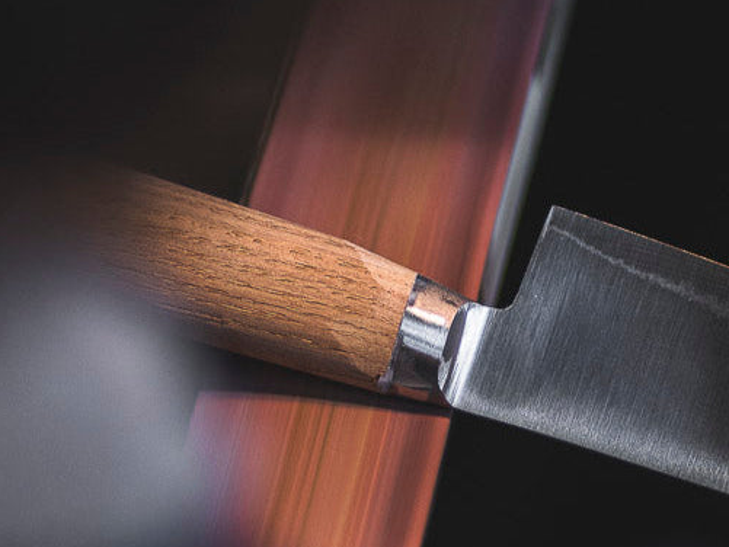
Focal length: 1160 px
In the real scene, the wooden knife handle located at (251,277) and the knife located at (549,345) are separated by three inches, point to point.
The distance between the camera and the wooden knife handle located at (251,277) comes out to ten inches.
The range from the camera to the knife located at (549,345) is eleven inches.
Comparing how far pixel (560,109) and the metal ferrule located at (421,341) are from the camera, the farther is pixel (560,109).
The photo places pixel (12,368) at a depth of twelve inches.
